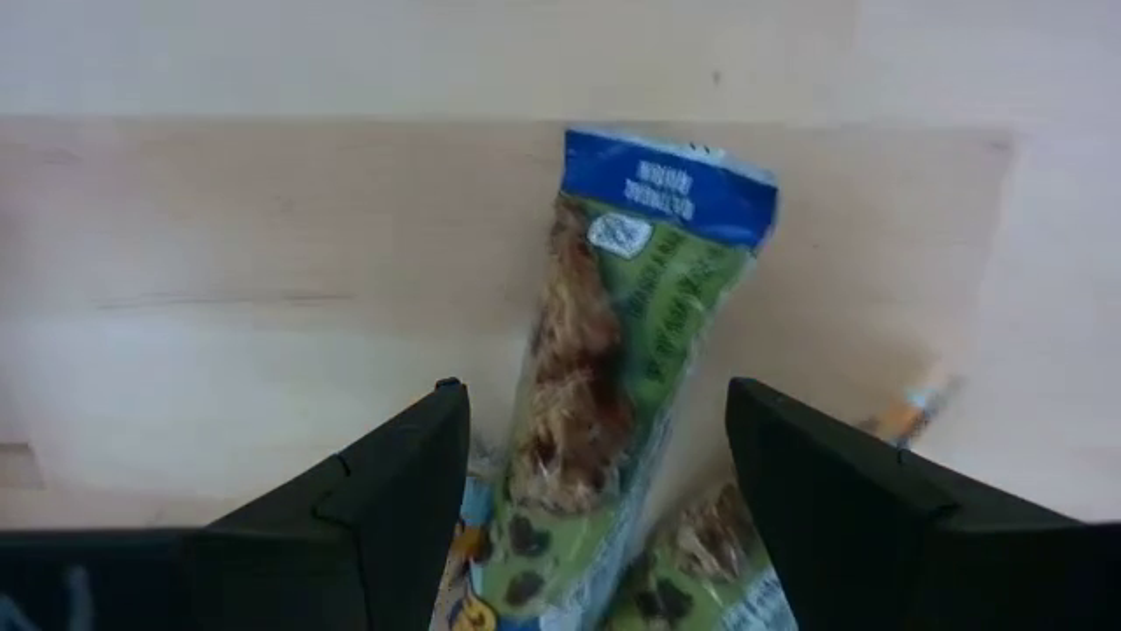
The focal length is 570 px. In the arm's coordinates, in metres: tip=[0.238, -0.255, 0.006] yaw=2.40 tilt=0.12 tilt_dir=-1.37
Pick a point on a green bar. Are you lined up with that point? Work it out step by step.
Green bar: at (613, 351)
Going straight down, the gripper lands at: (611, 407)
Offset right in the picture: about 0.000 m
Offset up in the picture: about 0.016 m
Picture right, in the arm's axes = (cos(yaw), sin(yaw)) = (cos(2.40), sin(2.40)) = (-0.737, 0.675)
Picture up, in the arm's axes = (-sin(yaw), cos(yaw)) = (-0.675, -0.737)
Move = offset right * picture right + offset up * picture up = 0.000 * (-0.737, 0.675) + 0.016 * (-0.675, -0.737) = (-0.011, -0.012) m
Goal = tip + move = (0.238, -0.255) + (-0.011, -0.012) = (0.227, -0.267) m
Length of the move = sqrt((-0.011)^2 + (-0.012)^2) = 0.016 m
Lined up (within 0.02 m)? 0.016 < 0.02, so yes
